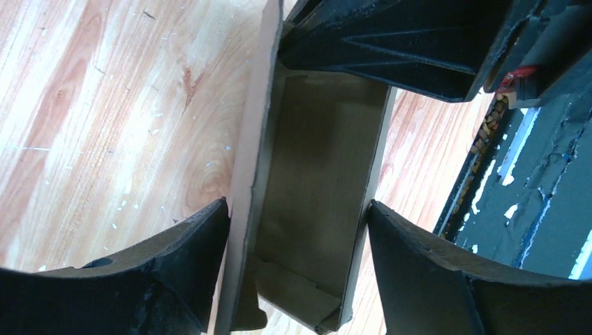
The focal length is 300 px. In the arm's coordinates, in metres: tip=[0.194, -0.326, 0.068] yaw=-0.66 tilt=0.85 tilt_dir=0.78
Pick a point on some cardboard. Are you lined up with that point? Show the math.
Cardboard: at (317, 114)
Spot straight below the gripper: (297, 204)
Error right in the image ≈ 0.009 m
Error up in the image ≈ 0.045 m
Image right, in the arm's axes = (cos(yaw), sin(yaw)) = (cos(-0.66), sin(-0.66)) = (0.790, -0.613)
Image up, in the arm's axes = (-sin(yaw), cos(yaw)) = (0.613, 0.790)
Move = error right · image right + error up · image up = 0.009 · (0.790, -0.613) + 0.045 · (0.613, 0.790) = (0.035, 0.030) m
New position = tip + move = (0.194, -0.326) + (0.035, 0.030) = (0.229, -0.296) m
Length of the move = √(0.035² + 0.030²) = 0.046 m
Lined up (within 0.02 m)? 0.046 ≥ 0.02, so no
